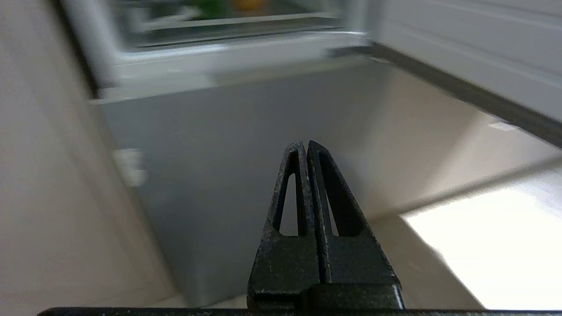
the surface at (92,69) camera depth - 48 cm.
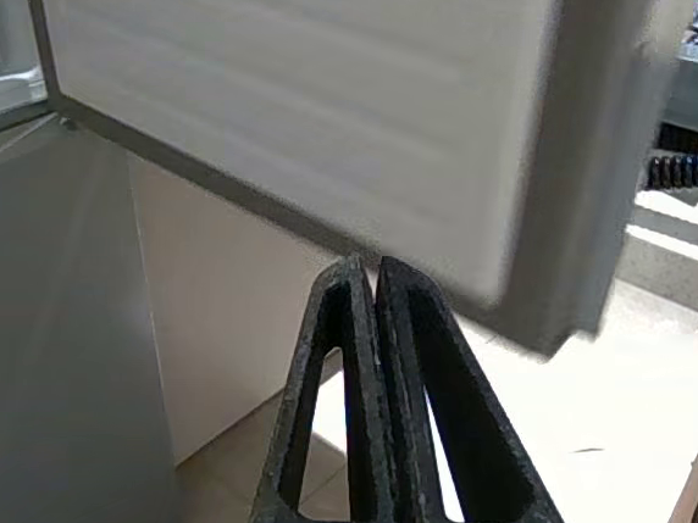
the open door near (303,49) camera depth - 50 cm.
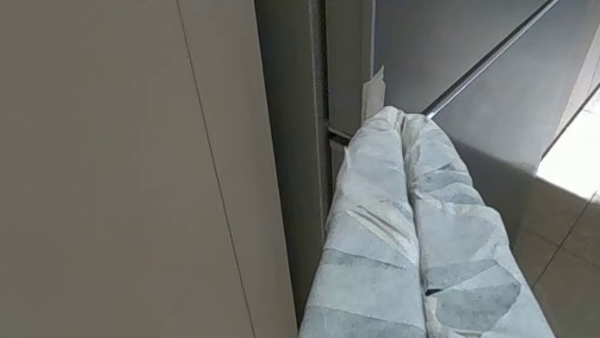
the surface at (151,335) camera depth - 57 cm.
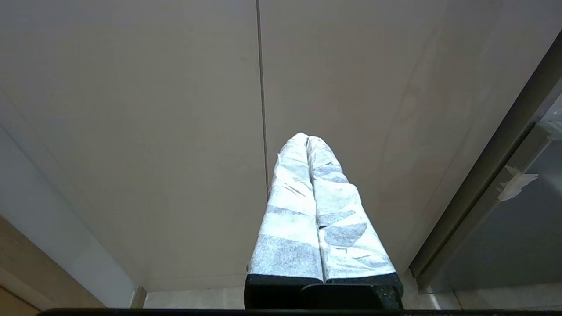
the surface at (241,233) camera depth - 105 cm.
